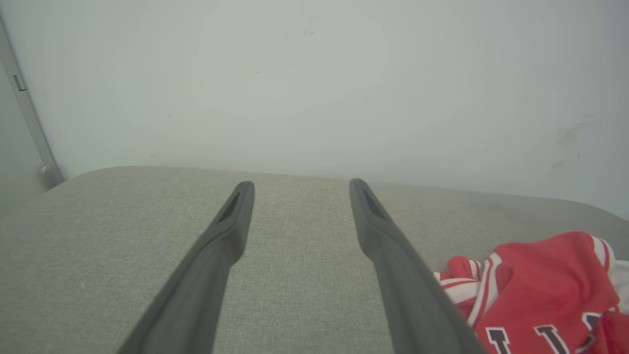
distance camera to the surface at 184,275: 2.4 in
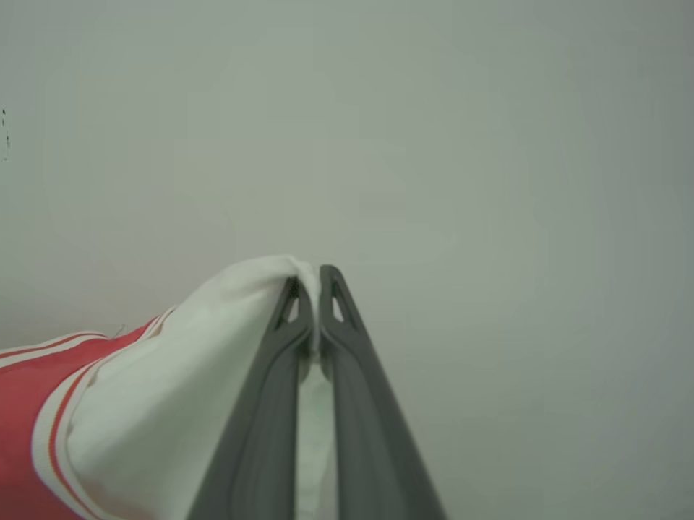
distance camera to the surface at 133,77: 12.6 in
